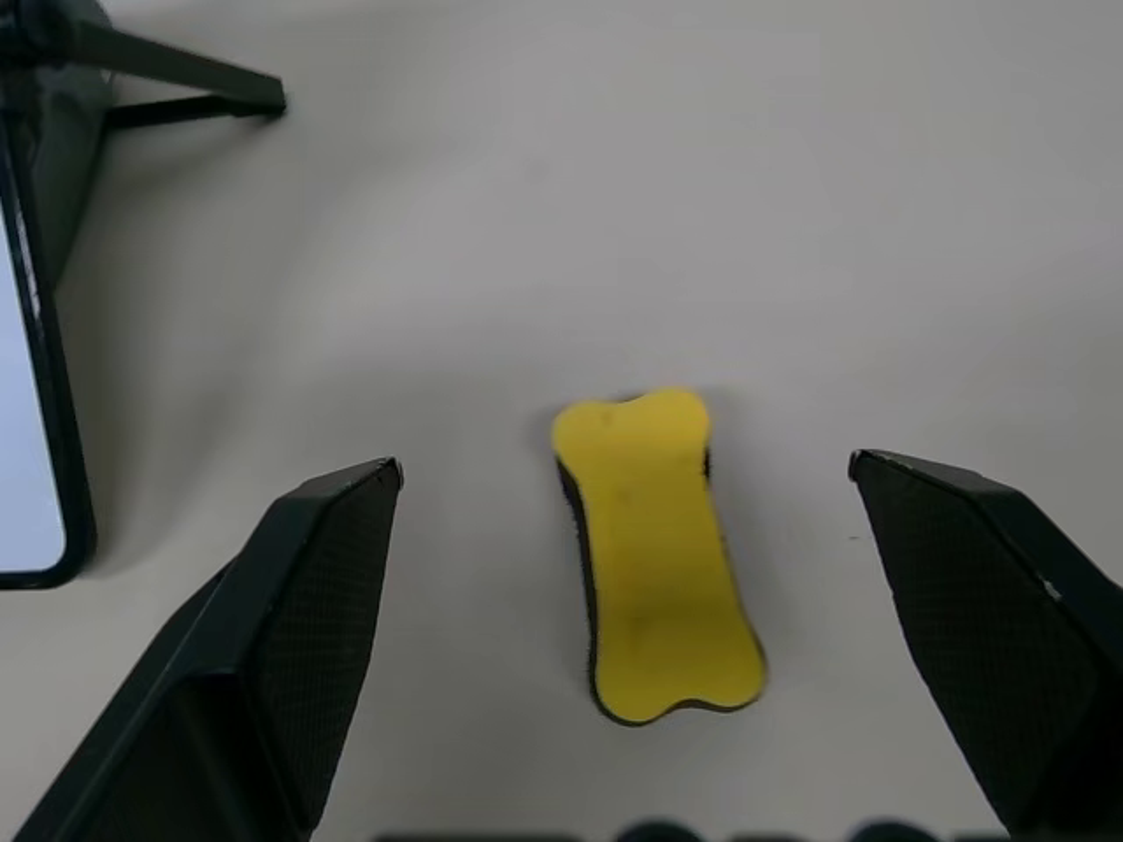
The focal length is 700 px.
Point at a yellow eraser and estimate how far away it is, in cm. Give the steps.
Position in the image: (676, 644)
Edges: (634, 401), (683, 706)
Apparent size = √((683 − 634)² + (706 − 401)²) = 309 px
Actual size ≈ 6.6 cm
Distance = focal length × actual size ÷ apparent size = 700 × 6.6 ÷ 309 = 15.0 cm
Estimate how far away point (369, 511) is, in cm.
8.9
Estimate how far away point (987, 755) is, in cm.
7.3
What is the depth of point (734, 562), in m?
0.16
